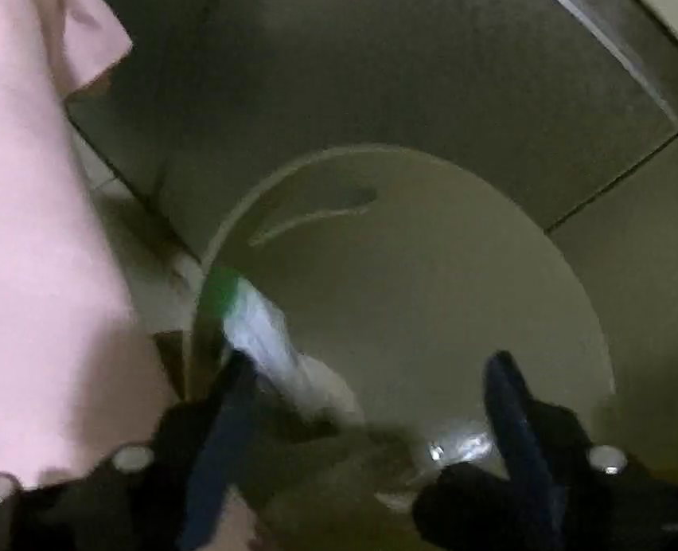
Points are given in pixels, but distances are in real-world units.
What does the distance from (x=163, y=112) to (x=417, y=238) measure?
417 mm

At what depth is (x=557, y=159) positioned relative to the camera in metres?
0.324

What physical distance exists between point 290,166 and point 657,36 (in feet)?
0.806

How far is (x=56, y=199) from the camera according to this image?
110mm

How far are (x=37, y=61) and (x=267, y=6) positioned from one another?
304 mm

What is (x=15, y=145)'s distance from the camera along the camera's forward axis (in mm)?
109

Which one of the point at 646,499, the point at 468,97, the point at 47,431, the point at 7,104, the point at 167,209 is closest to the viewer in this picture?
the point at 646,499

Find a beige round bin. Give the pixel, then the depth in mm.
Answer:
[481, 262], 265 mm

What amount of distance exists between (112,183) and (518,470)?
840 millimetres

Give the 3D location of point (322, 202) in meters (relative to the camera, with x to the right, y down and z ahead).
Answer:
(-0.008, -0.035, 0.236)

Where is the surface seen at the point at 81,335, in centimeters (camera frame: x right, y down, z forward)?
(-5.9, 1.4, 10.0)

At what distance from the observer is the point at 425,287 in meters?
0.282

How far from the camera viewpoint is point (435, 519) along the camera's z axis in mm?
122

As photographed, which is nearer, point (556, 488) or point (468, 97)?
point (556, 488)

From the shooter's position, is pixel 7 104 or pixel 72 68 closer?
pixel 7 104

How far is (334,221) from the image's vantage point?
0.835 feet

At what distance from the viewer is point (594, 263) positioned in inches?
13.91

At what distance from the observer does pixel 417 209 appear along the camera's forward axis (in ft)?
0.844
